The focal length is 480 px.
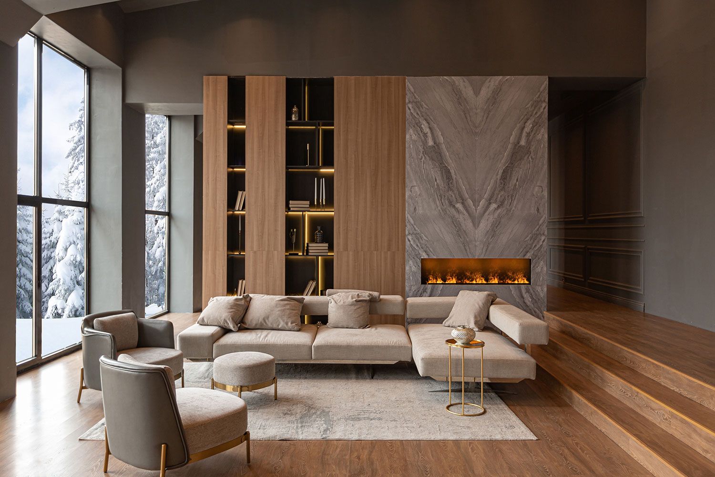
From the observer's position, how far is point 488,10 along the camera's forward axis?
6.36 metres

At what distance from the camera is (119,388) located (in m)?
2.73

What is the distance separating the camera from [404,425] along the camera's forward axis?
3.69 m

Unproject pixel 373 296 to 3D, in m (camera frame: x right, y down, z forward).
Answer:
(0.19, 0.66, 5.46)

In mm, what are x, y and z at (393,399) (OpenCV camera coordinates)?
(316, 1432, 4270)

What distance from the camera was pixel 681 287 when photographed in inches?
228

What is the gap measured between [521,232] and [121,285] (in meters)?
5.47

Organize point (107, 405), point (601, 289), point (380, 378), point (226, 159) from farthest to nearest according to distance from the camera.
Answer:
point (601, 289) > point (226, 159) > point (380, 378) > point (107, 405)

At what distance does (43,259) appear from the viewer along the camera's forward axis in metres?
5.46

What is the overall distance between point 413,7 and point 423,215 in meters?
2.79

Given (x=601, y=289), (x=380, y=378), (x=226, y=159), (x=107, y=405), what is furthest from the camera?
(x=601, y=289)

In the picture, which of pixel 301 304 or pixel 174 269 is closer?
pixel 301 304

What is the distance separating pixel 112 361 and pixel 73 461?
3.03 feet

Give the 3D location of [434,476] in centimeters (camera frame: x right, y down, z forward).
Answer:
(47, 146, 295)

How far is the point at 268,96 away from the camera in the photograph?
21.0 ft

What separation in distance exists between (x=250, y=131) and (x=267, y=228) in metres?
1.30

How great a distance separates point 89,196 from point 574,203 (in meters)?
7.70

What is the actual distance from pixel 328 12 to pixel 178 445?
18.6ft

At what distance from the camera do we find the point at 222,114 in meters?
6.38

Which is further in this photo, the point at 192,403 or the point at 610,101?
the point at 610,101

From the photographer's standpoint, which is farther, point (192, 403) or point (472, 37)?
point (472, 37)

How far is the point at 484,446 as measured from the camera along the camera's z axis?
3.36 meters

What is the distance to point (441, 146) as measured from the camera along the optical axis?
633 centimetres
